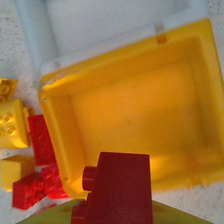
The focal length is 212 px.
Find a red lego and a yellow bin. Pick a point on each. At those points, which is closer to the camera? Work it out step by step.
Red lego: at (117, 200), depth ≈ 6.9 cm
Yellow bin: at (135, 125), depth ≈ 24.6 cm
Comparison: 6.9 < 24.6
Closer to the camera: red lego
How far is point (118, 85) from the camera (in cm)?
24.6
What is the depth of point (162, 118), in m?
0.24
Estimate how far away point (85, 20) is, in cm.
25.0
